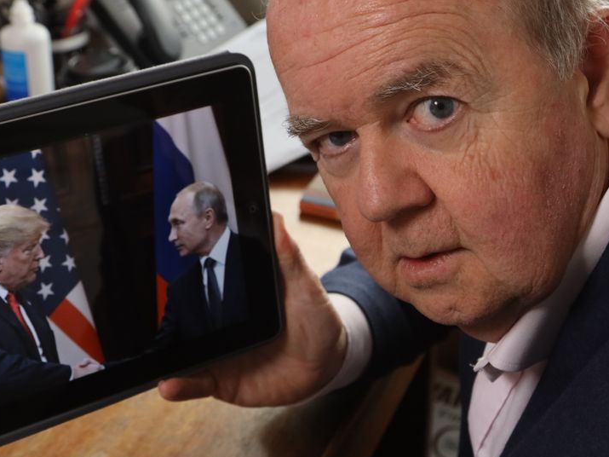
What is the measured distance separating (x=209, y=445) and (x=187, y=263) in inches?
8.3

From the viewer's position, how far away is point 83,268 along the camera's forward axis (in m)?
0.82

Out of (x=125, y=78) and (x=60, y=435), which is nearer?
(x=125, y=78)

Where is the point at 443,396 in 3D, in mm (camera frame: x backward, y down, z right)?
(-1847, 305, 253)

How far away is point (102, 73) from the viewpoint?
153cm

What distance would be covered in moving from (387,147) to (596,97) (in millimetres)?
190

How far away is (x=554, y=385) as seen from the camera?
815mm

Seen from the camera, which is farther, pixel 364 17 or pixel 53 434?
pixel 53 434

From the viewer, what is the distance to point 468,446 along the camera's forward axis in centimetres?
107

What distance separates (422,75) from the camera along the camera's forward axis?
0.76 meters

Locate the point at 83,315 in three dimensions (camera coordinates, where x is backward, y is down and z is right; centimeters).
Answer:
(-83, 7, -18)

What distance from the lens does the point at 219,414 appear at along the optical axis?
1019 mm

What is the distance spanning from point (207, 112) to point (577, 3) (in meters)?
0.31

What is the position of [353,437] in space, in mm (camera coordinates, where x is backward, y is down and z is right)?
(-1032, 213, 50)

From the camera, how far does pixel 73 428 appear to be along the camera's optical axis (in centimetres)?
99

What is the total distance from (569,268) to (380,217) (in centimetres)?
19

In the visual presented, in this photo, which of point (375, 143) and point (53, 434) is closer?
point (375, 143)

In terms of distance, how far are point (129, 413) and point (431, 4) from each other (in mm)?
523

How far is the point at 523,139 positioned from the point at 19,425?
1.54 feet

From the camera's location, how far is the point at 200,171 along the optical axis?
85 centimetres

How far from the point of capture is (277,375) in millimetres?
988
